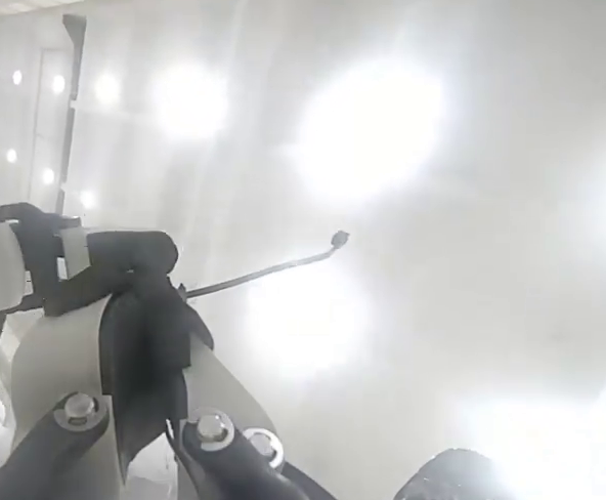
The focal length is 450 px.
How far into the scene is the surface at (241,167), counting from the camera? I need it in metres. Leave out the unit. 5.135
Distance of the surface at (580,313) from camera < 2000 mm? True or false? false
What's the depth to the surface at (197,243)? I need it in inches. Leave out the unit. 207.6
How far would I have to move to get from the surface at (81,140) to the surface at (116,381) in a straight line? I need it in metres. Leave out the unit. 6.631
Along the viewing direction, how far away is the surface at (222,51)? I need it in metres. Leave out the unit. 5.309
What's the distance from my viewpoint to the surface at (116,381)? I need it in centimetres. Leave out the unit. 10.1
